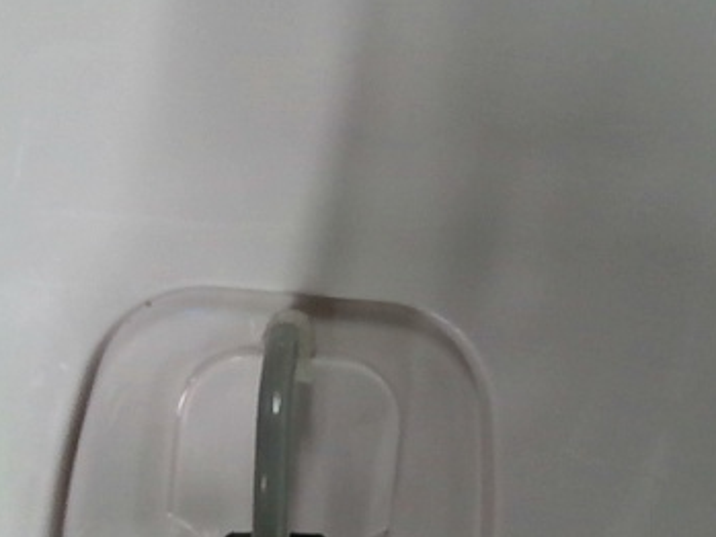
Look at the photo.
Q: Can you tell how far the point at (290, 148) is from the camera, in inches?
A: 7.5 inches
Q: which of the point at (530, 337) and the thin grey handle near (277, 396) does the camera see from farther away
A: the point at (530, 337)
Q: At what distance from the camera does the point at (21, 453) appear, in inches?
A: 7.1 inches
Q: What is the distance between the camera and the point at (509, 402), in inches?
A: 7.9 inches
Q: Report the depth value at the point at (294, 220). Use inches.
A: 7.5 inches
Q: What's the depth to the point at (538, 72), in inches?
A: 7.9 inches
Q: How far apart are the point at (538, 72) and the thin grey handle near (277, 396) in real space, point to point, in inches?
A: 4.0 inches
